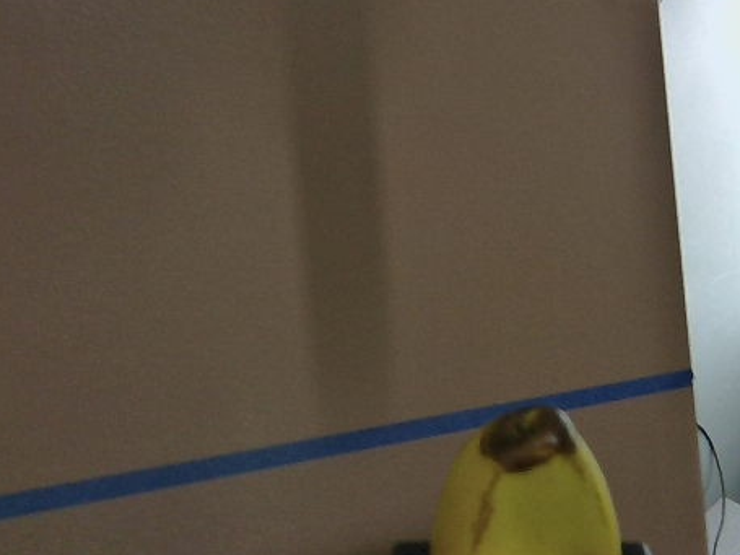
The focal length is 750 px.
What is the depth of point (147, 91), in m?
0.334
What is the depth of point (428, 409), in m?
0.380
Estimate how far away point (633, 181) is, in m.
0.431
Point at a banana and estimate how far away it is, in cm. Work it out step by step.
Position in the image: (524, 502)
Edge pixels: (444, 487), (607, 487)
Size in pixels = 607 - 444 = 163 px
Real size ≈ 2.8 cm
Depth = focal length × real size / size in pixels = 750 × 2.8 / 163 = 12.9 cm
